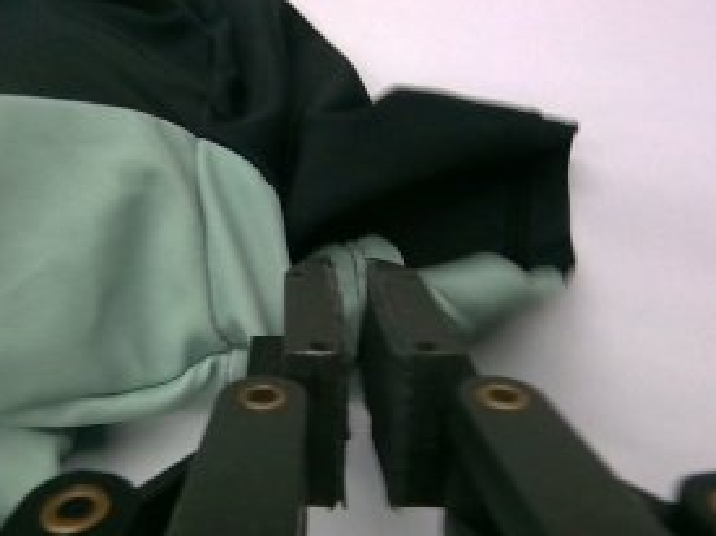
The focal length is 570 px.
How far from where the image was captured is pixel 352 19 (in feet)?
0.66

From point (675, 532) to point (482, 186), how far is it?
0.329 ft

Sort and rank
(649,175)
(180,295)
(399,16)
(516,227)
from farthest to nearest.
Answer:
(399,16) → (649,175) → (516,227) → (180,295)

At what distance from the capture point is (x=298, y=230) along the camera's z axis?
121mm

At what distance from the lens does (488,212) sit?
0.472 ft

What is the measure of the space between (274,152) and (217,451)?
9.1 cm

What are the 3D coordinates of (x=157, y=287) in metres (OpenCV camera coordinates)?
(-0.042, 0.004, 0.115)

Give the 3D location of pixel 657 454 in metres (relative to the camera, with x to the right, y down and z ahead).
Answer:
(0.062, 0.039, 0.125)

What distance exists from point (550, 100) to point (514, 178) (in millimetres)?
44

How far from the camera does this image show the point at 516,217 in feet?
0.47

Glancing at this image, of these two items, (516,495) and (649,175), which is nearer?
(516,495)

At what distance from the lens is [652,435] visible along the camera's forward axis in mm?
127

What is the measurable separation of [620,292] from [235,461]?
0.12m

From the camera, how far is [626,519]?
5.2cm

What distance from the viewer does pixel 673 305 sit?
143mm

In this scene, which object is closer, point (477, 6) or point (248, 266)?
point (248, 266)

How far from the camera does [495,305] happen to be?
120 mm

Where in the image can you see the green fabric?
(9,240)
